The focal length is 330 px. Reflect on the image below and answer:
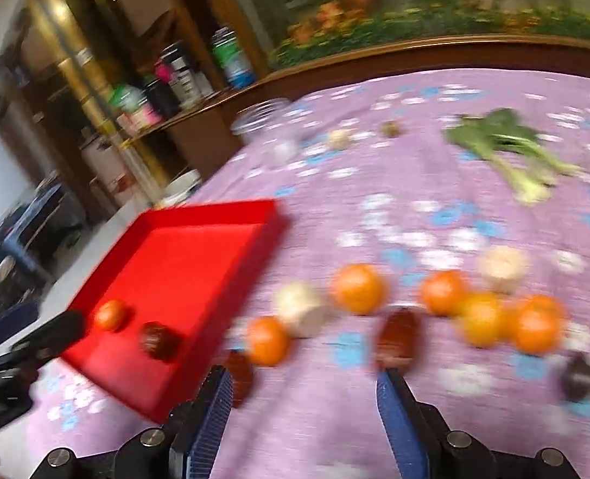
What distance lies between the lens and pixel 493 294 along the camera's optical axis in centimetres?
16.7

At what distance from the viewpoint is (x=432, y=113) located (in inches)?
17.56

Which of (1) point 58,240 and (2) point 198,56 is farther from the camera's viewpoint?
(1) point 58,240

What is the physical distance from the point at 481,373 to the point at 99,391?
13.23 inches

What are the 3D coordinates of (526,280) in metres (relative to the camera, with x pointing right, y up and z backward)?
(0.162, -0.023, -0.191)

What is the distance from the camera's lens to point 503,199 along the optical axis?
25.6 cm

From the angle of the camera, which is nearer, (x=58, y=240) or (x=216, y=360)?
(x=216, y=360)

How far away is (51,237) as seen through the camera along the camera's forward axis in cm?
327.9

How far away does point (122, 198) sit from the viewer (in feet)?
12.055

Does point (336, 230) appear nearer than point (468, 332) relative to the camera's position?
No

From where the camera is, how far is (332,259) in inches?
11.28

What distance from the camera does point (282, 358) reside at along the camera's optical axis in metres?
0.211

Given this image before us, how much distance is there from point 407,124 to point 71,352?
1.767ft

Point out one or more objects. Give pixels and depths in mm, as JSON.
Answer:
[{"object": "small dark fruit", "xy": [580, 376], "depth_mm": 115}, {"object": "oranges", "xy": [537, 326], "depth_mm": 143}]

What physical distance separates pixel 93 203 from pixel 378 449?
3.959 metres

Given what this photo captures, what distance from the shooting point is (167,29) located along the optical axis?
1649 mm

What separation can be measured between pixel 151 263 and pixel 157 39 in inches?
79.67

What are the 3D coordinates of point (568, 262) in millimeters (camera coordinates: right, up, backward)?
(200, -8, -185)
